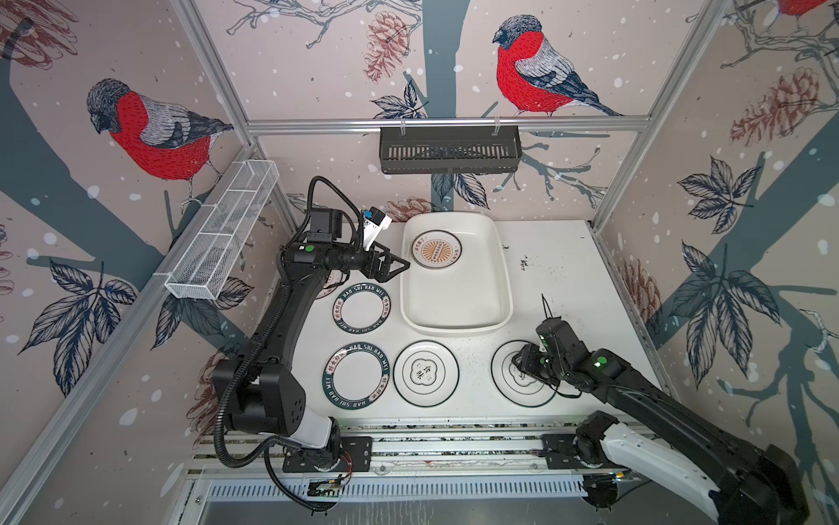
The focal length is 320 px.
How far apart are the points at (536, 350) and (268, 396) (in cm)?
56.0
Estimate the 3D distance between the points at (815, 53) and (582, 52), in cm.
42.7
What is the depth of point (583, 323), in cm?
97.0
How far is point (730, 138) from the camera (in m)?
0.69
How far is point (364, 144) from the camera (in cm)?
102.0
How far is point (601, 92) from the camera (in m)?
0.90
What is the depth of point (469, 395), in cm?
84.0
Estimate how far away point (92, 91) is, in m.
0.55
